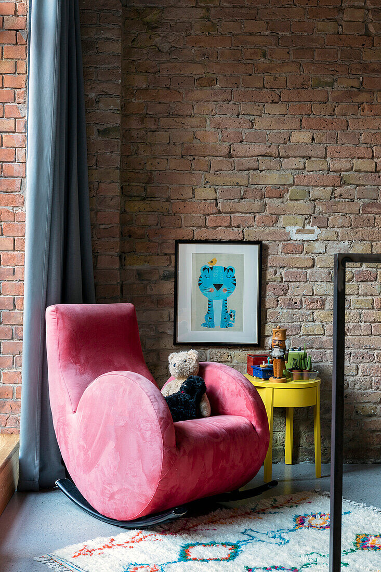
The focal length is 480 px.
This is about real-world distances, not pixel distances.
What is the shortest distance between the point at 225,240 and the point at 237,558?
1.74 meters

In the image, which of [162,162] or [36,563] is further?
[162,162]

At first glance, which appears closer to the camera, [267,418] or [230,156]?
[267,418]

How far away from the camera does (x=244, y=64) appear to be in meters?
2.90

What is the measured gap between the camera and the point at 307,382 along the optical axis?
2.61 meters

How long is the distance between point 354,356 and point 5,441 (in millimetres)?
2028

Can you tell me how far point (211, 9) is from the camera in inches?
114

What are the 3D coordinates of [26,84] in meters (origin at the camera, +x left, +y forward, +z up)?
(0.84, 2.47, 1.04)

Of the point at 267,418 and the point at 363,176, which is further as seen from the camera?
the point at 363,176

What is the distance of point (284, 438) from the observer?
9.55 ft

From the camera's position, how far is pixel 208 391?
2.35 meters

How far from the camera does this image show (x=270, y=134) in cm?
293

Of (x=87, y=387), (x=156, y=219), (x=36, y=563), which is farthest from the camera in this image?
(x=156, y=219)

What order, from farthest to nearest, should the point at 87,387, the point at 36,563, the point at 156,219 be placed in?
the point at 156,219
the point at 87,387
the point at 36,563

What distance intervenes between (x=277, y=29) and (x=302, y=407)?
2.30 metres

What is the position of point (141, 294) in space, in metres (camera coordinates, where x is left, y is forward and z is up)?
(0.30, 2.91, -0.05)

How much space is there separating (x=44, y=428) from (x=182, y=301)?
41.6 inches

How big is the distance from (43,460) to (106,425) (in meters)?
0.68

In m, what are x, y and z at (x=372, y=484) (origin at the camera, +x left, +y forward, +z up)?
(-0.95, 2.50, -1.04)

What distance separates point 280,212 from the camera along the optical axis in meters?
2.93

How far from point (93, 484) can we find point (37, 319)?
0.82m

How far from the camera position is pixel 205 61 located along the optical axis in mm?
2896

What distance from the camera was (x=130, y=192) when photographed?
2.91 metres
